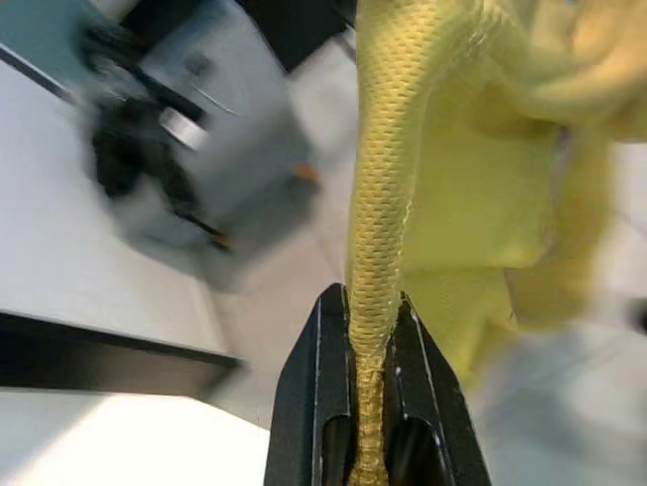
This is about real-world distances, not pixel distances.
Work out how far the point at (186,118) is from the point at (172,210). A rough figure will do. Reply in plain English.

The point at (186,118) and the point at (172,210) sit about 8 inches from each other.

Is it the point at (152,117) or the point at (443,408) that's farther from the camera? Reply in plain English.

Between the point at (152,117) and the point at (443,408), the more distant from the lens is the point at (152,117).

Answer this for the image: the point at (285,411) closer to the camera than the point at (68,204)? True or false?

true

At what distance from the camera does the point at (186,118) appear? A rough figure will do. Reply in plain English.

Looking through the camera, the point at (186,118) is about 35 inches away.

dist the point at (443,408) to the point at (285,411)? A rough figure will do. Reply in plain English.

distance from the point at (443,408) to the point at (285,411) is roughly 1 inch

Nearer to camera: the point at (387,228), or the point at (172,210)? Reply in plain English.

Measured from the camera, the closer of the point at (387,228) and the point at (172,210) is the point at (387,228).

